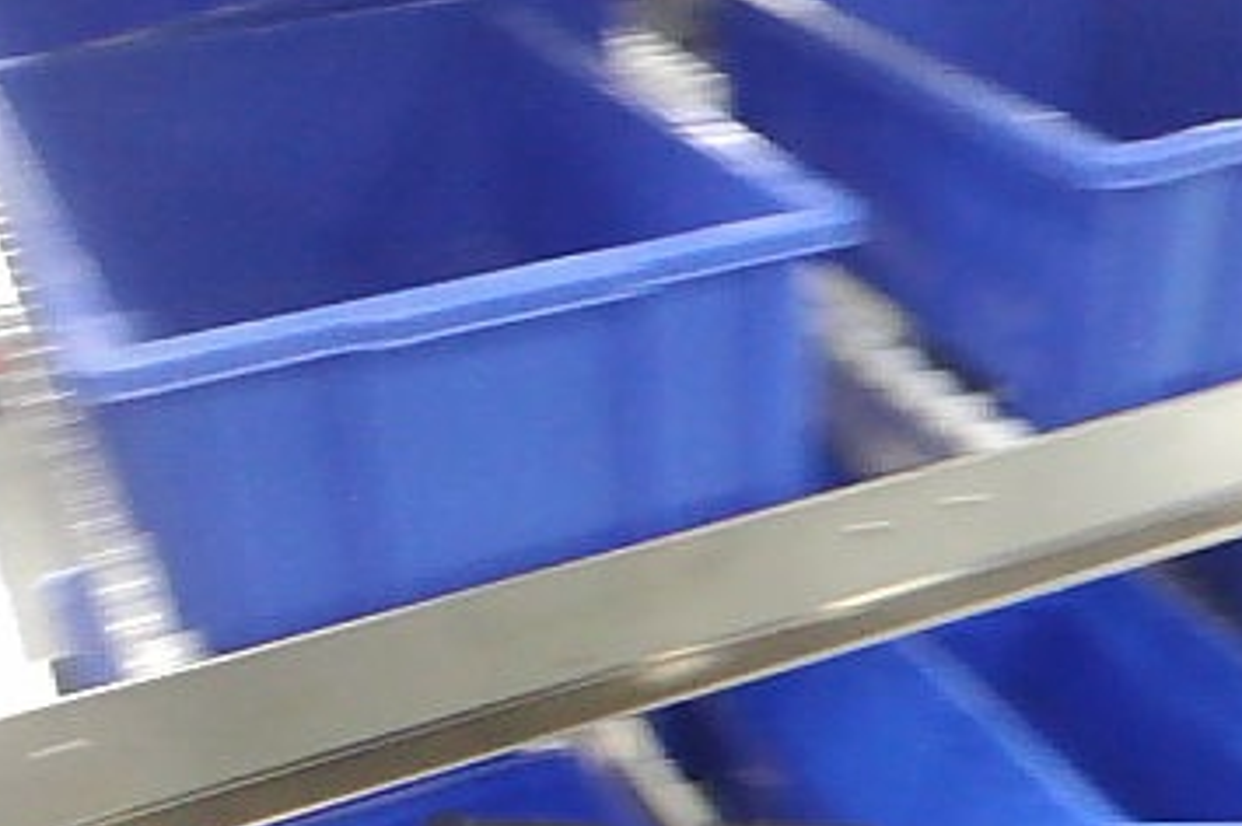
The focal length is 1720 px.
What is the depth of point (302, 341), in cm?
70.2
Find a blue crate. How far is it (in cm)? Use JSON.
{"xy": [414, 323], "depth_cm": 71.3}
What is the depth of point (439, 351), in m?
0.73
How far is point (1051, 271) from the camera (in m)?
0.90
